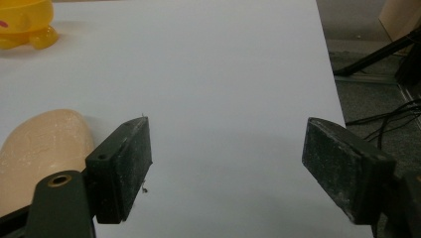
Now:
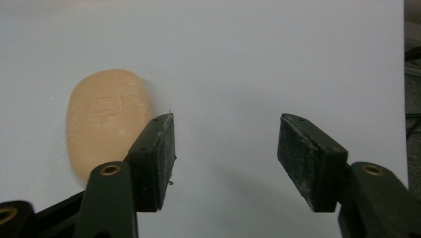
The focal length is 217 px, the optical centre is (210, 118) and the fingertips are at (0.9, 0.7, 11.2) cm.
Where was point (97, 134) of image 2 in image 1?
[26, 172]
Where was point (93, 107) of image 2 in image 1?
[25, 147]
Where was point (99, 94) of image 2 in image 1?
[33, 134]
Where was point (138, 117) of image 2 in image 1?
[73, 148]
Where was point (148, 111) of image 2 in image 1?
[86, 141]
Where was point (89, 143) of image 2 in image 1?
[15, 184]
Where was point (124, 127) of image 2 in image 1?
[55, 160]
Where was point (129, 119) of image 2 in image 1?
[63, 151]
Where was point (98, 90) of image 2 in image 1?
[32, 131]
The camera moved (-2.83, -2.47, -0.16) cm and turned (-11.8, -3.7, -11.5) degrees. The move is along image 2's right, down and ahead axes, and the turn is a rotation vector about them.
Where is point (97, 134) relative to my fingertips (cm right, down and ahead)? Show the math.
Same point in image 1: (26, 172)
Lens distortion: small
With the camera's turn undone = (26, 172) rotated by (11.8, 3.7, 11.5) degrees = (49, 91)
Shift in x = 49 − 97 = -48 px
Pixels from centre = 49 − 210 = -161 px
Depth = (focal length × move right − pixels from centre × move ahead) ÷ shift = (217 × (-2.83) − (-161) × (-0.16)) ÷ (-48) = (-614.11 − 25.76) ÷ (-48) = -639.87 ÷ (-48) = 13.3 cm
Right of the camera = (x − centre x) × depth ÷ focal length = (97 − 210) × 13.3 ÷ 217 = -6.9 cm
Down from the camera = (y − centre y) × depth ÷ focal length = (134 − 118) × 13.3 ÷ 217 = 1.0 cm
From the fingertips = (right, down, depth) − fingertips = (-6.9, 1.0, 13.3) − (0.9, 0.7, 11.2) = (-7.8, 0.3, 2.1) cm
If I closed now, would that point be between the fingertips? no
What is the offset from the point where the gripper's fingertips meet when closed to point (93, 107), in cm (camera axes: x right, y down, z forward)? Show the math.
Same point in image 1: (25, 147)
Lens distortion: small
With the camera's turn undone = (25, 147) rotated by (11.8, 3.7, 11.5) degrees = (49, 67)
Shift in x = 49 − 93 = -44 px
Pixels from centre = 49 − 210 = -161 px
Depth = (focal length × move right − pixels from centre × move ahead) ÷ shift = (217 × (-2.83) − (-161) × (-0.16)) ÷ (-44) = (-614.11 − 25.76) ÷ (-44) = -639.87 ÷ (-44) = 14.5 cm
Right of the camera = (x − centre x) × depth ÷ focal length = (93 − 210) × 14.5 ÷ 217 = -7.8 cm
Down from the camera = (y − centre y) × depth ÷ focal length = (107 − 118) × 14.5 ÷ 217 = -0.7 cm
From the fingertips = (right, down, depth) − fingertips = (-7.8, -0.7, 14.5) − (0.9, 0.7, 11.2) = (-8.7, -1.4, 3.3) cm
If I closed now, would that point be between the fingertips? no
